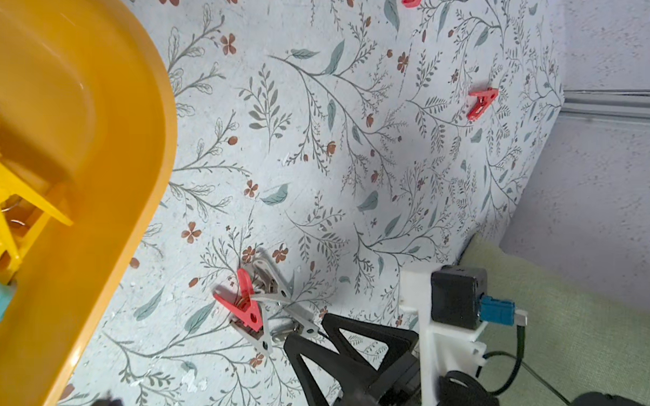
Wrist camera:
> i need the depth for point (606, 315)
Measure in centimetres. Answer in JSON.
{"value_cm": 56}
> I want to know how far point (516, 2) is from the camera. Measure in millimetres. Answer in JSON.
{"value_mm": 515}
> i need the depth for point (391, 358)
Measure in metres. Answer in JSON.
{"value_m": 0.32}
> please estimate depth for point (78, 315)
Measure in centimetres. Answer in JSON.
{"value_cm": 13}
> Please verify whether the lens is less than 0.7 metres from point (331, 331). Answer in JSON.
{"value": true}
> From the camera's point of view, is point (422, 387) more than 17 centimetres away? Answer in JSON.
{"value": true}
